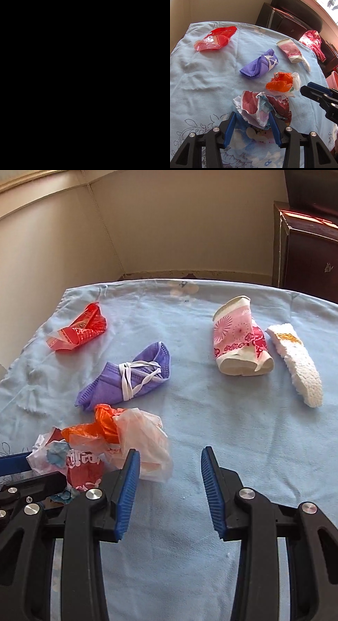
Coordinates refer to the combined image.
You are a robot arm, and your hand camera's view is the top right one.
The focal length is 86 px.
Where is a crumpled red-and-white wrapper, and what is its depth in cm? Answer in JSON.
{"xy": [252, 108], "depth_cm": 11.6}
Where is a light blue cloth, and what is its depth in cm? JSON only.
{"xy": [191, 81], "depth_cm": 12.5}
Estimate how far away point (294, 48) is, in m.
0.200
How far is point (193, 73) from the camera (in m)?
0.130
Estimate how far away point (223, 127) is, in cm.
8.3
